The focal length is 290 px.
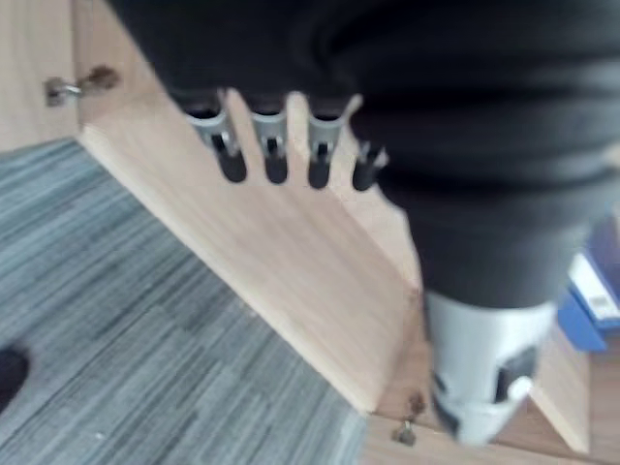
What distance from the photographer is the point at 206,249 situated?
56.4cm

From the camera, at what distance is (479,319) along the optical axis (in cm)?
5.5

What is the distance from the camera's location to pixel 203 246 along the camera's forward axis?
563mm

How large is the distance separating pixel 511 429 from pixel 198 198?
0.67 m

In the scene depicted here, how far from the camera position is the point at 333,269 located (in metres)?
0.70

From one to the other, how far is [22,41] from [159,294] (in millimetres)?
393

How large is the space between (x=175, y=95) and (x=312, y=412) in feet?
2.35

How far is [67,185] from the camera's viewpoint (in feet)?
1.66

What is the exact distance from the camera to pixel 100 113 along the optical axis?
0.48m

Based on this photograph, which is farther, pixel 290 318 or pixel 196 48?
pixel 290 318

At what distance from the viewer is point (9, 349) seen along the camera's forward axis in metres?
0.41

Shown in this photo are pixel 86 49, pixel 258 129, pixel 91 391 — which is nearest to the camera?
pixel 258 129

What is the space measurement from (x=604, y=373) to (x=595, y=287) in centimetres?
17.8

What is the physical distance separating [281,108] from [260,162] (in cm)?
57.8

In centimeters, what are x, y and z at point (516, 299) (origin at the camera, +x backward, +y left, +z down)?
(-5.0, -3.4, 1.1)

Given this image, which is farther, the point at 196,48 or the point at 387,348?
the point at 387,348

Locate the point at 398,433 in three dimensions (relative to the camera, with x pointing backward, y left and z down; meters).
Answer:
(-0.588, -0.164, 0.393)

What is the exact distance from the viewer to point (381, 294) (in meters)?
0.77

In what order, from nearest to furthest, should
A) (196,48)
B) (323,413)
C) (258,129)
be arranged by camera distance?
(196,48) < (258,129) < (323,413)

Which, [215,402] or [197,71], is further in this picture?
[215,402]

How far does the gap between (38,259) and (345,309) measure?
0.57 meters

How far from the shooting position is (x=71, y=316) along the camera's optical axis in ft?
1.52

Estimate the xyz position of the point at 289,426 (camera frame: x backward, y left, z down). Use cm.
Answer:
(-61.0, 5.8, 39.3)
